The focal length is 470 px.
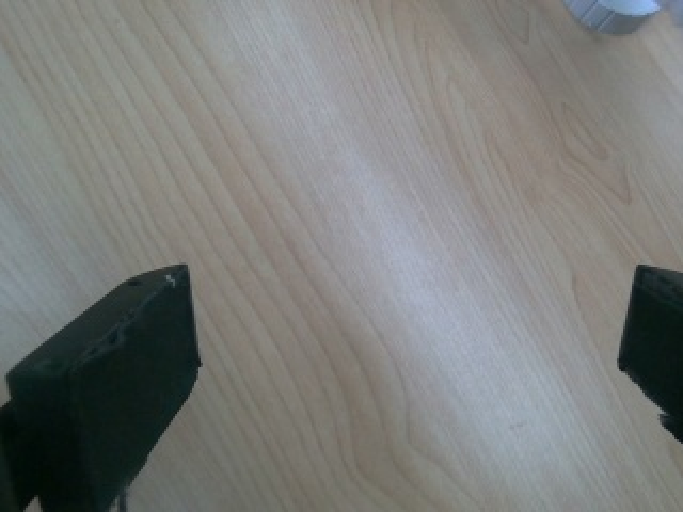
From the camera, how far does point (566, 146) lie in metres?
0.234

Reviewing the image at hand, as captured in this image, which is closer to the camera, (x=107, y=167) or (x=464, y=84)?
(x=107, y=167)

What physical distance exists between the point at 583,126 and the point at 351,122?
0.123 m

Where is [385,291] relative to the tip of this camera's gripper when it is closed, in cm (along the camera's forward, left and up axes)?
(10.3, -0.6, -1.0)

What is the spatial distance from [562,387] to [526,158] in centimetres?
11.4

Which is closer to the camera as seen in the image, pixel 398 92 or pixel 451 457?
pixel 451 457

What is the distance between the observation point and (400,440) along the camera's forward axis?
0.205 metres

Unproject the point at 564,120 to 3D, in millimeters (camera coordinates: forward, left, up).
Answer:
(236, -117, 71)

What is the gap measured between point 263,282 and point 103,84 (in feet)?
0.392

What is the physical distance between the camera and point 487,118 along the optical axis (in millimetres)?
233

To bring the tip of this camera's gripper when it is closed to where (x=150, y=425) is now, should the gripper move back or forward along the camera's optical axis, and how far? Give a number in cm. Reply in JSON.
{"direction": "back", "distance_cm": 3.6}

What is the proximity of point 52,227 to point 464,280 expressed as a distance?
0.187m

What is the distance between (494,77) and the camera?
0.776ft

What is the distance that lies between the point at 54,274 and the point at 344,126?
0.477 feet

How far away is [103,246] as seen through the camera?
0.686 ft

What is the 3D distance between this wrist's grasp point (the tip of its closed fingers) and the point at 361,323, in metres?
0.103

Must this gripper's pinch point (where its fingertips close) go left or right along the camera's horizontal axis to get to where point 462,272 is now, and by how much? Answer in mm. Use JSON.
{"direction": "right", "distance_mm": 43}

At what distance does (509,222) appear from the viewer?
225mm

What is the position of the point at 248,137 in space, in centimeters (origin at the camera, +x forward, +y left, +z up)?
(22.2, 4.3, 5.6)

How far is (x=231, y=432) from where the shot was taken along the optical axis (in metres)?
0.201

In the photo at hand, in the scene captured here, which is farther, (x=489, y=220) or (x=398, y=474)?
(x=489, y=220)

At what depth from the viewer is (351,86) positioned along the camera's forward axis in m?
0.230

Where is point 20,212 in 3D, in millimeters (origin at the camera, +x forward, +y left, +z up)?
(209, 140, 19)

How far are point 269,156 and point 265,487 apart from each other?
147mm

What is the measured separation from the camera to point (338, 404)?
206 millimetres
